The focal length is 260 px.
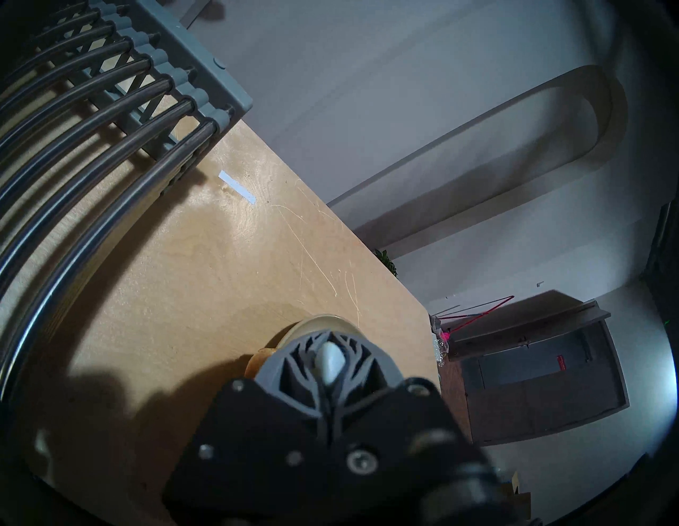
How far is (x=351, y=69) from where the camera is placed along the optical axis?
4.204 ft

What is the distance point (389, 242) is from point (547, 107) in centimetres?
152.4

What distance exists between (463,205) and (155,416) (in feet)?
7.25

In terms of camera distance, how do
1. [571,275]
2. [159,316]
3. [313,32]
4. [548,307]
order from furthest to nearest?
[548,307] > [571,275] > [313,32] > [159,316]

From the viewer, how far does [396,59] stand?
1.09m

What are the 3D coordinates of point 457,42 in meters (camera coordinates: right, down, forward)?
(0.572, -1.006, 1.000)

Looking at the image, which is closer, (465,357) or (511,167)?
(511,167)

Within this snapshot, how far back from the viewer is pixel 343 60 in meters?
1.25

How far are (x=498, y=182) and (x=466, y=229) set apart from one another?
42.1 centimetres

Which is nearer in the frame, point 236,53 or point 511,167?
point 236,53

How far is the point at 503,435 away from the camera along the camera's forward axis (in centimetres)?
292.4

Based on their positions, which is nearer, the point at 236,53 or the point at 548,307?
the point at 236,53

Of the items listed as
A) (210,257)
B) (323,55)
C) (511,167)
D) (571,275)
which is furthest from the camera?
(571,275)

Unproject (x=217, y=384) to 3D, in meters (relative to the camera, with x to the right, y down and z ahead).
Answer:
(-0.080, 0.085, 0.169)

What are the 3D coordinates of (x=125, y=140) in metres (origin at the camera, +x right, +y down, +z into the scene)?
(-0.087, -0.050, 0.093)

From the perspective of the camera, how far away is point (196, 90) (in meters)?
0.13

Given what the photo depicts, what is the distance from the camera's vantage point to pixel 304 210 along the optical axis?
13.33 inches

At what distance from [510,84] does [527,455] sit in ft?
13.16

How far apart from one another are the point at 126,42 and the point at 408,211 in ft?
6.81

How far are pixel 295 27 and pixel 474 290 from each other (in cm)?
298.6

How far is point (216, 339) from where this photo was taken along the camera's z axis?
0.18 metres

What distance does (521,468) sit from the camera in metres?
2.56

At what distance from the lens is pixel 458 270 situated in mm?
2250
